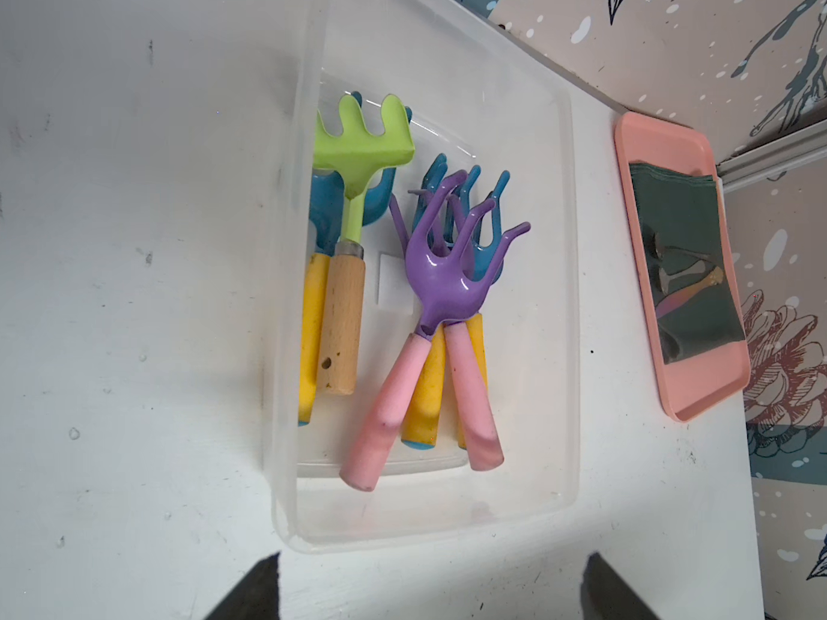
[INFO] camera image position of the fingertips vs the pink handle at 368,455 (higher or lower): lower
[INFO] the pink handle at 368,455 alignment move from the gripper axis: 0.04 meters to the left, 0.09 meters down
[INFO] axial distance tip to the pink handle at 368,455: 0.14 meters
